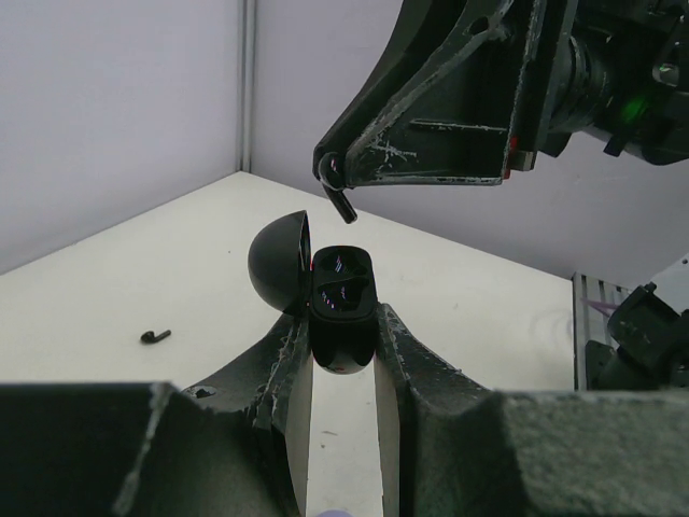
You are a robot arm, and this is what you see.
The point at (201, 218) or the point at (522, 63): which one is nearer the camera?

The point at (522, 63), I think.

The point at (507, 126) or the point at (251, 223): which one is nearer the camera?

The point at (507, 126), I think.

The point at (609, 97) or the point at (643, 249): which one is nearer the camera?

The point at (609, 97), I think.

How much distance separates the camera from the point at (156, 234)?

Depth: 66.8 centimeters.

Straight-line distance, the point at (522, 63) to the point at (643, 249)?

I get 69.5 centimeters.

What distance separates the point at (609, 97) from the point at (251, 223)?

I'd say 58.9 centimeters.

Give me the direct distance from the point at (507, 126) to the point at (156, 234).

roughly 61.1 centimeters

